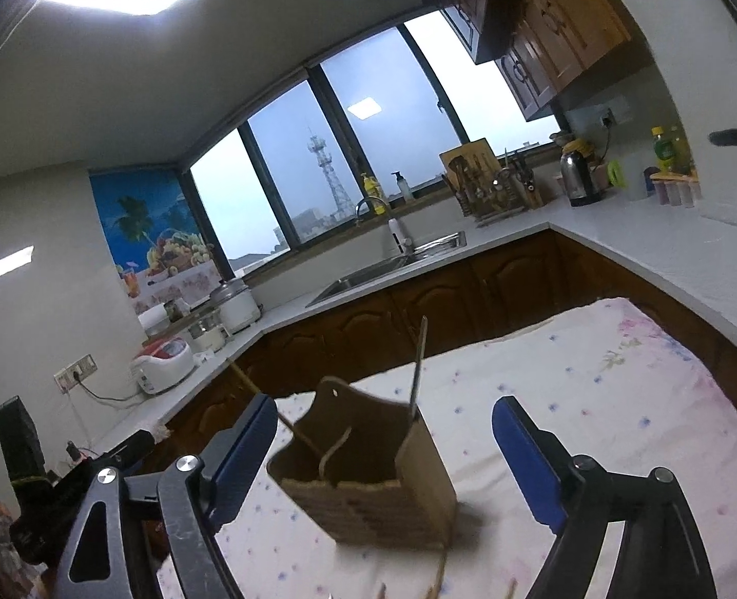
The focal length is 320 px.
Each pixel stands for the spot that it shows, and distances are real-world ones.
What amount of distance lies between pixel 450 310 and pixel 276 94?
1.853 m

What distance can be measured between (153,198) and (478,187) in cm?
218.3

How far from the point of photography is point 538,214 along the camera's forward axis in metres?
1.233

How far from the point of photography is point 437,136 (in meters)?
1.735

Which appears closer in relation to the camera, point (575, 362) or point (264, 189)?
point (575, 362)

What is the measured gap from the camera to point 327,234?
200.1cm

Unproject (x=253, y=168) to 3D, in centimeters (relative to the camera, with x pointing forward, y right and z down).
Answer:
(206.2, -84.1, -96.0)

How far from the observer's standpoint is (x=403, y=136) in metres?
1.785

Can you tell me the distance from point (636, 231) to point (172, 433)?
156.4 cm

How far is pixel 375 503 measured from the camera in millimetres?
227

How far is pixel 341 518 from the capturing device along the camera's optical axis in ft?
0.844

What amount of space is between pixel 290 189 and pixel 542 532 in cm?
223.4

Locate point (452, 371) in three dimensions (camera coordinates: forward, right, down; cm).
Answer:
(51.7, 14.4, 12.3)

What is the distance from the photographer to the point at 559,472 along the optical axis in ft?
0.216

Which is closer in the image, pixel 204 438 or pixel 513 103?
pixel 204 438

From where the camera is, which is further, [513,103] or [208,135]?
[208,135]

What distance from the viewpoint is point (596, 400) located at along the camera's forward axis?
0.299 m
